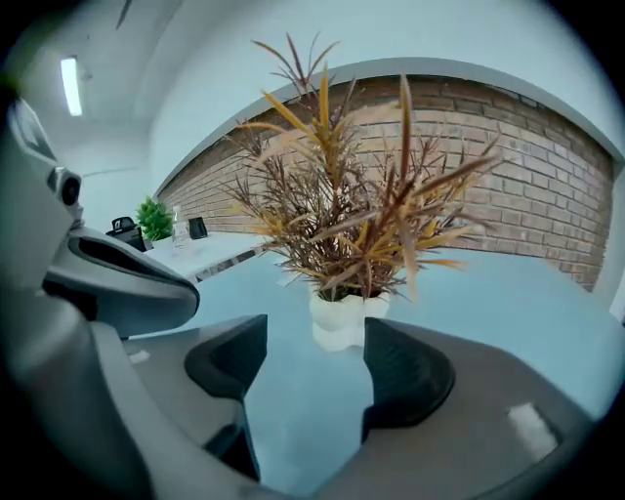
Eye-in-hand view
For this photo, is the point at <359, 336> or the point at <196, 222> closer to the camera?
The point at <359, 336>.
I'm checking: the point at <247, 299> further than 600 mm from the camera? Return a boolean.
False
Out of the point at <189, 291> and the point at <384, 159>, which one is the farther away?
The point at <384, 159>.
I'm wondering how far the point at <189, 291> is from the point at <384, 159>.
615 mm.
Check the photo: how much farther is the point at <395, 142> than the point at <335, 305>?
283 mm.
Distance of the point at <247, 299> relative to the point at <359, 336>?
216 mm.
